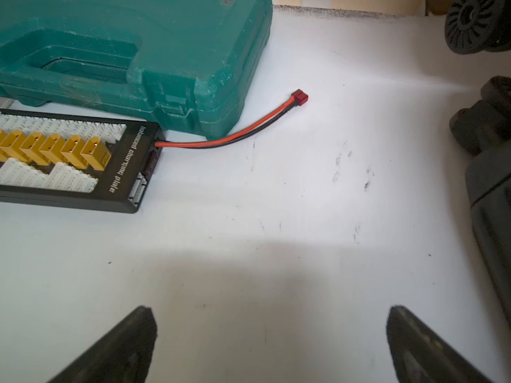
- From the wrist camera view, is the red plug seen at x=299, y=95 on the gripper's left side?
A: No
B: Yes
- A
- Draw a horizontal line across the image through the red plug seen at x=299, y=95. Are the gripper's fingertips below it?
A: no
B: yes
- B
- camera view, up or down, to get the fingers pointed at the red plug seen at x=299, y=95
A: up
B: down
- A
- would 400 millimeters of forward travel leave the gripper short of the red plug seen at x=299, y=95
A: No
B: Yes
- A
